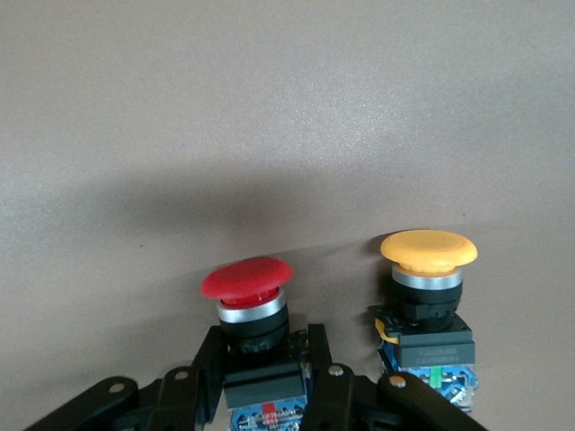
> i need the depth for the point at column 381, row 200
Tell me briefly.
17 cm, roughly.
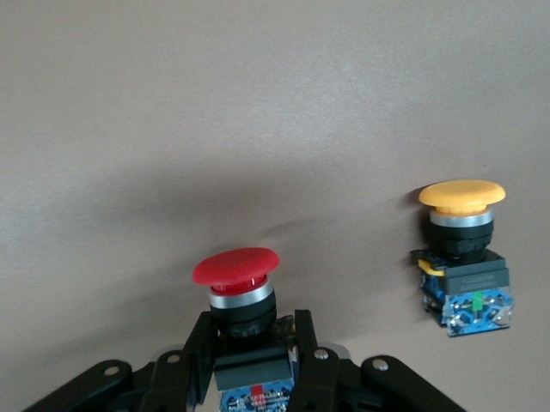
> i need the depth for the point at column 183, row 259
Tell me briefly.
19 cm, roughly.
